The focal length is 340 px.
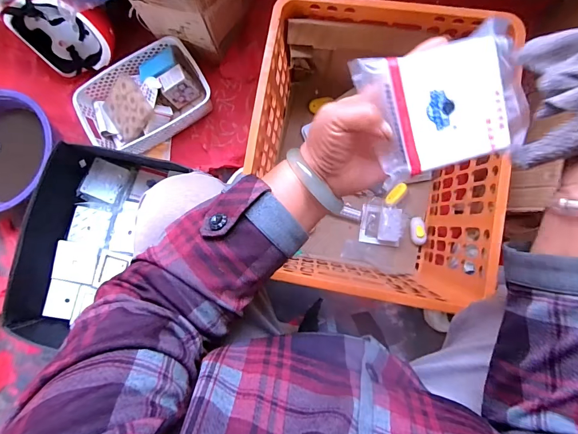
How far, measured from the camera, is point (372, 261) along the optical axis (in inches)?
30.57

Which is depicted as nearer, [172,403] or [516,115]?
[172,403]

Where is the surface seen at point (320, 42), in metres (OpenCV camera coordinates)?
(0.058, -0.324, 0.613)

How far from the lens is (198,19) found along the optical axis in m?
0.656

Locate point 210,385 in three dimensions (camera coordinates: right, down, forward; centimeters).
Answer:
(-5.5, 11.5, 24.5)

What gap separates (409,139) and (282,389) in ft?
0.714

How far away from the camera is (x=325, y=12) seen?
0.561 meters

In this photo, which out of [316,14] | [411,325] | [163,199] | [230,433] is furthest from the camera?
[411,325]

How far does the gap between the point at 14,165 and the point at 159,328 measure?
0.954 meters

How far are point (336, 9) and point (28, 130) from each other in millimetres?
895

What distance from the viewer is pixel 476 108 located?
0.274 m

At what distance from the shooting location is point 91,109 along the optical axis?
800mm

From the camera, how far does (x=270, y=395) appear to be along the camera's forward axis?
0.259 meters

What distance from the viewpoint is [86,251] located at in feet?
2.552

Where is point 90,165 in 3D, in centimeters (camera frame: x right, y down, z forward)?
(-46.4, -12.3, 77.3)

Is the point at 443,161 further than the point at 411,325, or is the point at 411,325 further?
the point at 411,325

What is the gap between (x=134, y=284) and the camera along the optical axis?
29.1 centimetres

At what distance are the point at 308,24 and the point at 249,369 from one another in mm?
559

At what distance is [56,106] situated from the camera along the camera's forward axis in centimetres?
87.0

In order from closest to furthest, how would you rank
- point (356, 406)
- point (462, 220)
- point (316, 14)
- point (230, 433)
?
point (230, 433) → point (356, 406) → point (316, 14) → point (462, 220)

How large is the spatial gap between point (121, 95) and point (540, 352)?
34.23 inches

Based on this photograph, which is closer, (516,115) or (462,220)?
(516,115)

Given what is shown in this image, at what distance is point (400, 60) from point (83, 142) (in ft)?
2.847
